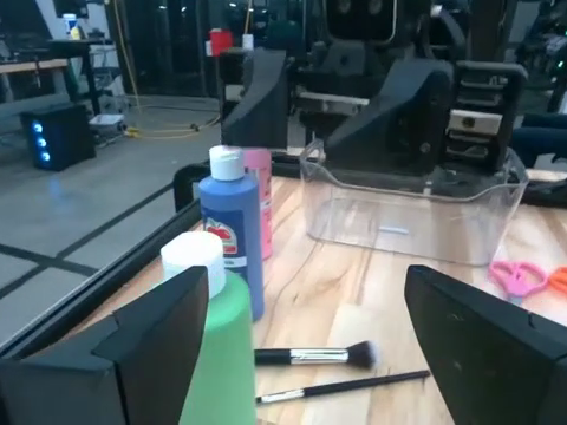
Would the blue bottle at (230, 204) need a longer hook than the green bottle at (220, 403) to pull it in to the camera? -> Yes
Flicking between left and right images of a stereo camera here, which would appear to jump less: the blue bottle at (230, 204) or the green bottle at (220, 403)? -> The blue bottle
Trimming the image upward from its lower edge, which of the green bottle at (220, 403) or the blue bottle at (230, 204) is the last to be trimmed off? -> The blue bottle
